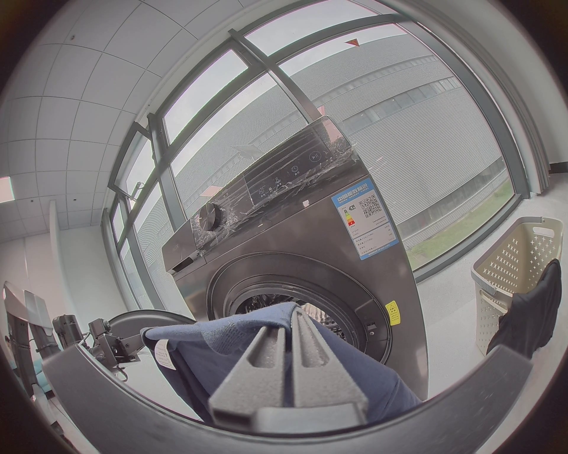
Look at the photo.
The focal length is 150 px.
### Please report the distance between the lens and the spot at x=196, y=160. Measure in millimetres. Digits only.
1346

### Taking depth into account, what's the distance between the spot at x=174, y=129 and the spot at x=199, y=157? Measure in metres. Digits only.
0.684

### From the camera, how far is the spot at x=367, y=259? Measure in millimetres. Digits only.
223

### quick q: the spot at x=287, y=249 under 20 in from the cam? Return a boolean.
True

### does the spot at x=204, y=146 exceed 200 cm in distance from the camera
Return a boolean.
False

